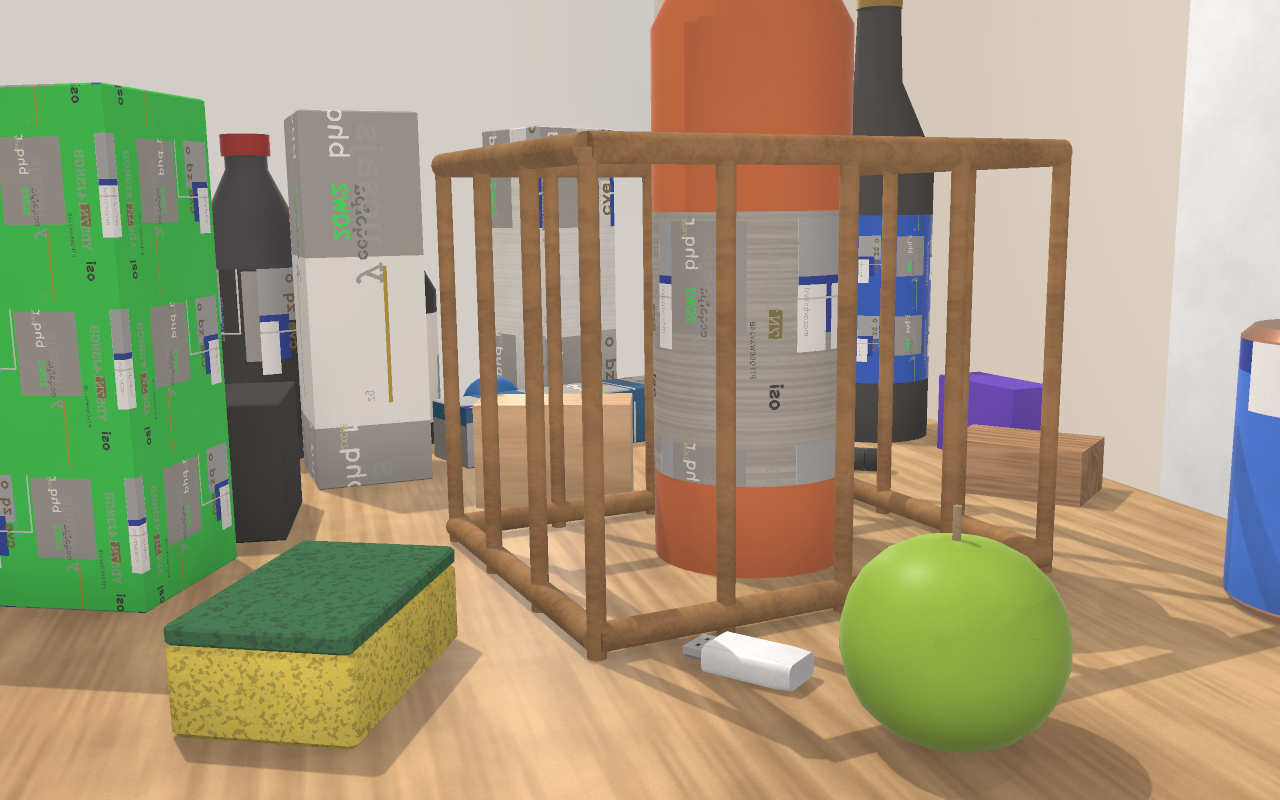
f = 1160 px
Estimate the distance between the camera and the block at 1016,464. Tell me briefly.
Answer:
Depth: 620 millimetres.
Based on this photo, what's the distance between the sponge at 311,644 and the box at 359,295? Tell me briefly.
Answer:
Roughly 348 millimetres in a straight line.
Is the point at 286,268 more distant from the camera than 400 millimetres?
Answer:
yes
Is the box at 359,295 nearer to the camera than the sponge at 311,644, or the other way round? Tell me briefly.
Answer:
The sponge, by the look of it.
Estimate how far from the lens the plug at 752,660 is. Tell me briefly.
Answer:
Close to 384 millimetres.
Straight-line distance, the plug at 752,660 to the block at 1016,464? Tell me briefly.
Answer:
Looks like 292 millimetres.
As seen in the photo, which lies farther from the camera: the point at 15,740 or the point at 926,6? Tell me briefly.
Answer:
It would be the point at 926,6.
